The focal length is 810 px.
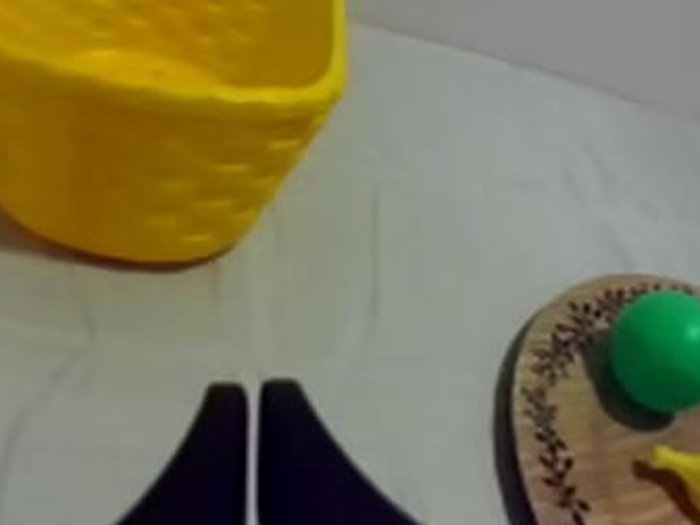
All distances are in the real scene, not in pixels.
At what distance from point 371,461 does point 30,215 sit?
0.20 metres

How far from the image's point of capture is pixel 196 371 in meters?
0.37

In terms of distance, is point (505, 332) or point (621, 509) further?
point (505, 332)

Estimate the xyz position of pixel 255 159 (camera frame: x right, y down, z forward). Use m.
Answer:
(-0.042, -0.047, 0.361)

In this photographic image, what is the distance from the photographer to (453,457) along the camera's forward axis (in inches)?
14.85

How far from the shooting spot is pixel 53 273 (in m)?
0.38

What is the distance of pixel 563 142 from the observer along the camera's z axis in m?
0.66

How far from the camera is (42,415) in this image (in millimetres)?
320

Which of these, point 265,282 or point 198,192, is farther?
point 265,282

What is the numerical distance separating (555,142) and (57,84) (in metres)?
0.45

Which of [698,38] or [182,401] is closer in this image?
[182,401]

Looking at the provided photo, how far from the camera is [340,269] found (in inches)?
18.01

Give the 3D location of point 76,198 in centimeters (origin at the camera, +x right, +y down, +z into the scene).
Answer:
(-12.7, -3.0, 36.1)

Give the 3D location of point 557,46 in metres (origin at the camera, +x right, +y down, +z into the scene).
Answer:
(0.198, -0.201, 0.724)

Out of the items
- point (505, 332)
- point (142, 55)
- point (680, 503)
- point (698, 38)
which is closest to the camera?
point (680, 503)

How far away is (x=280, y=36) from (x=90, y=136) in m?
0.20

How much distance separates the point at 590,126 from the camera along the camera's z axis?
69.9 centimetres

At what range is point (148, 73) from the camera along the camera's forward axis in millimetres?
514

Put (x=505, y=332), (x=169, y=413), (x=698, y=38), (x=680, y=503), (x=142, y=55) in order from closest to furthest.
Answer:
(x=169, y=413)
(x=680, y=503)
(x=505, y=332)
(x=142, y=55)
(x=698, y=38)

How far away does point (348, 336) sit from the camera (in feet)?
1.37

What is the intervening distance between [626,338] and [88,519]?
290 millimetres

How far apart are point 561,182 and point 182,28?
307mm

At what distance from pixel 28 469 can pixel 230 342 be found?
12.3 centimetres
